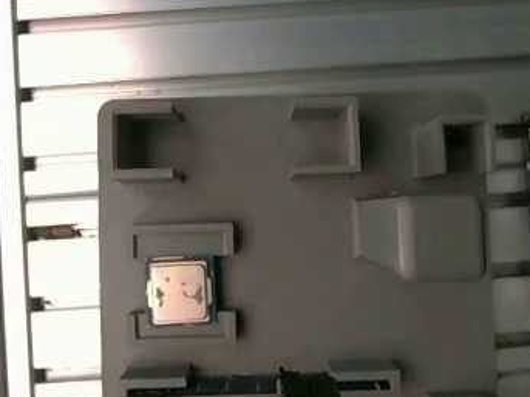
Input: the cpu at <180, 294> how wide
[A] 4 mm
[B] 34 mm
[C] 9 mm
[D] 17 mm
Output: [B]
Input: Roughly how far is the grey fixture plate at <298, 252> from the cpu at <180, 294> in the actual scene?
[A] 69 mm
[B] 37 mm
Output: [A]
